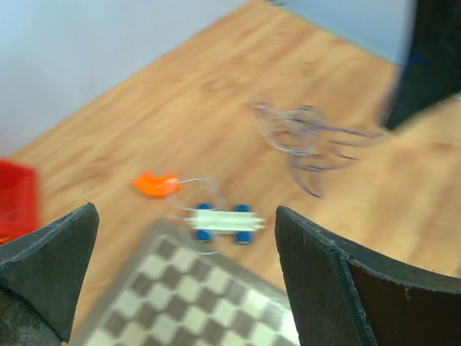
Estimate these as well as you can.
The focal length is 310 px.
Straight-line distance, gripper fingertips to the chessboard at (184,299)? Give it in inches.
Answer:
12.8 in
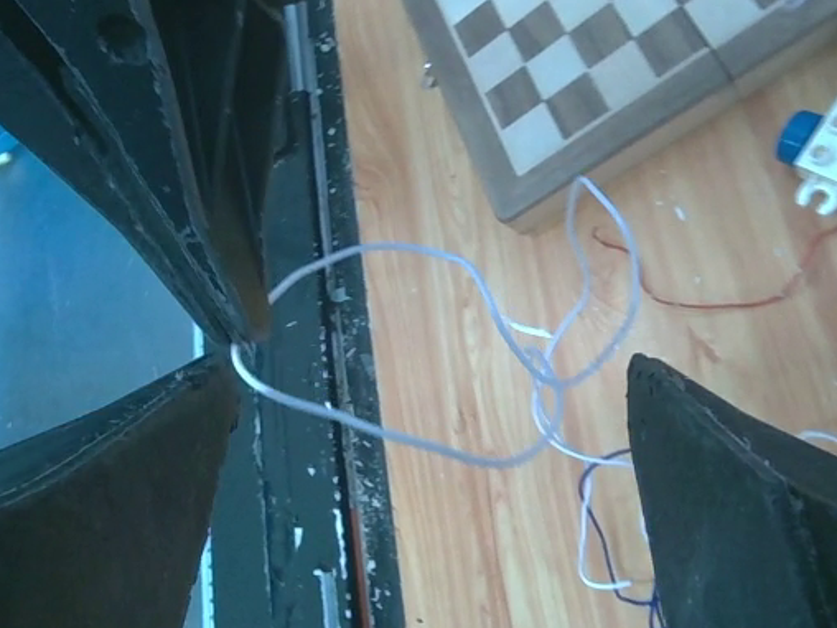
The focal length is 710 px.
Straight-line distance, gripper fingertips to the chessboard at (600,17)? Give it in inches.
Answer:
12.7 in
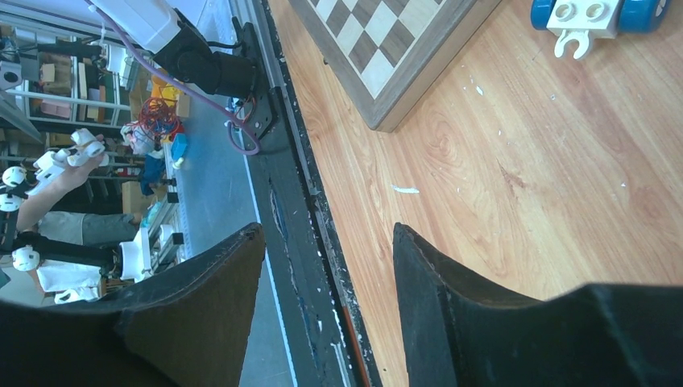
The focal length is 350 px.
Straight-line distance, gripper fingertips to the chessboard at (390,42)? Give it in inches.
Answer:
8.7 in
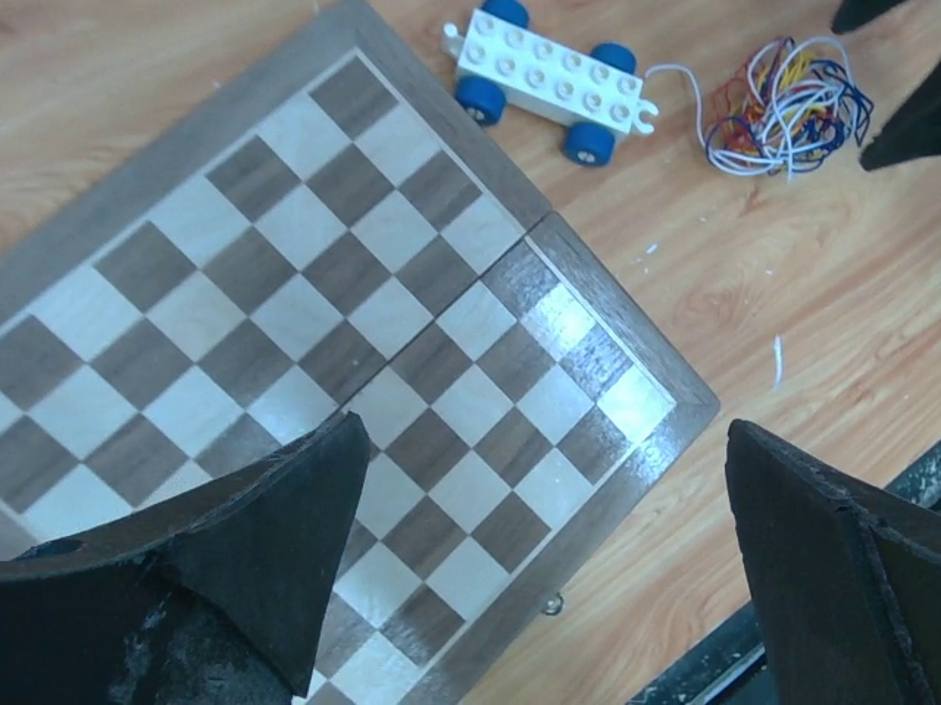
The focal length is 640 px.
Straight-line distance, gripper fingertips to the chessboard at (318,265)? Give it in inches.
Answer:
7.6 in
